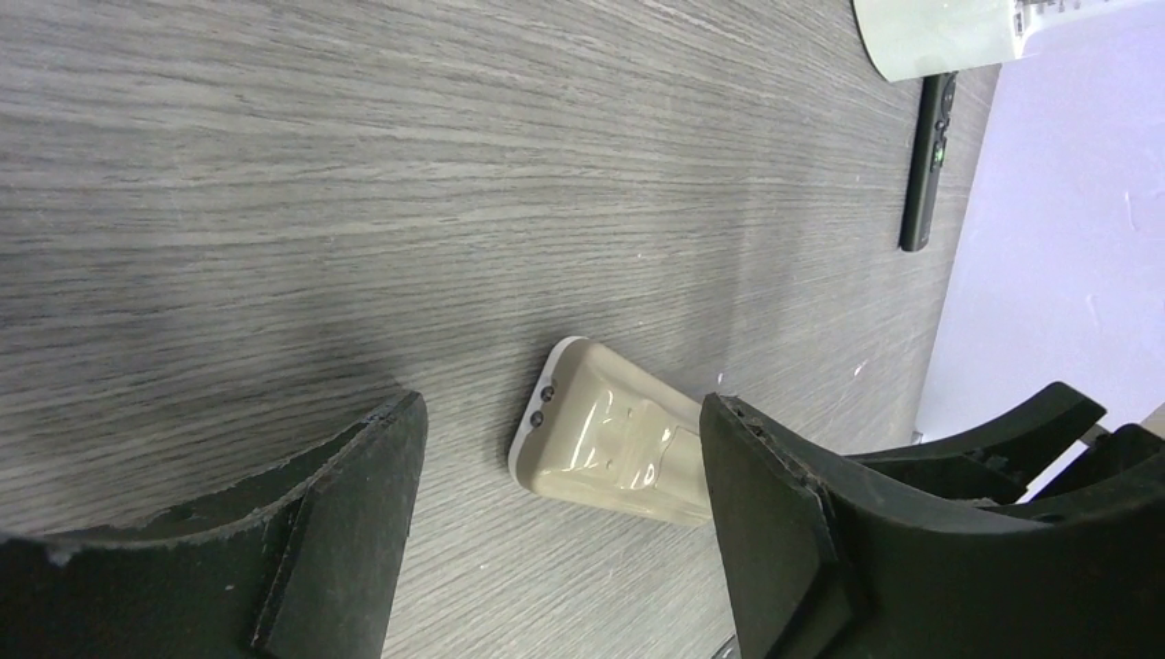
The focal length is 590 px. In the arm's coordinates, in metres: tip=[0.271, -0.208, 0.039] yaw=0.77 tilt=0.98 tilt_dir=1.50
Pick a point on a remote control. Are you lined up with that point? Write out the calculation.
Remote control: pixel (936, 103)
Going straight down, the gripper lands at: (489, 374)
Offset right in the picture ≈ 0.396 m
Offset up in the picture ≈ 0.097 m
Picture right, in the arm's axes = (cos(yaw), sin(yaw)) = (cos(0.77), sin(0.77)) = (0.718, 0.696)
Picture up, in the arm's axes = (-sin(yaw), cos(yaw)) = (-0.696, 0.718)
Move = offset right × picture right + offset up × picture up = 0.396 × (0.718, 0.696) + 0.097 × (-0.696, 0.718) = (0.217, 0.345) m
Goal = tip + move = (0.271, -0.208) + (0.217, 0.345) = (0.488, 0.137) m
Distance to move = √(0.217² + 0.345²) = 0.408 m
Lined up (within 0.02 m)? 0.408 ≥ 0.02, so no
